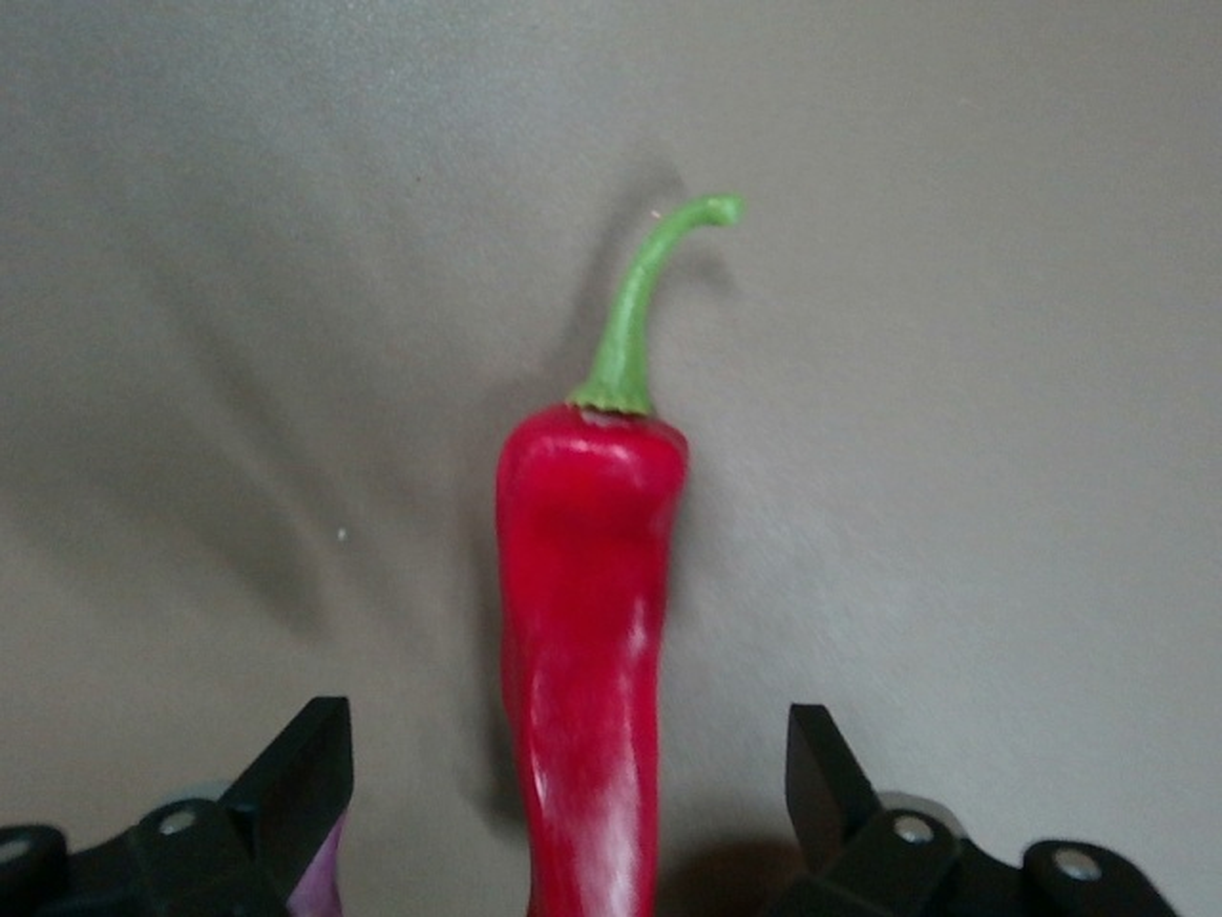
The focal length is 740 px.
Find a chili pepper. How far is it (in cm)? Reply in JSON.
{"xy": [592, 469], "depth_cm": 14.7}
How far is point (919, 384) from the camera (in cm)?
18.1
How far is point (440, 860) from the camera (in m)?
0.19
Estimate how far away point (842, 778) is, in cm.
12.0
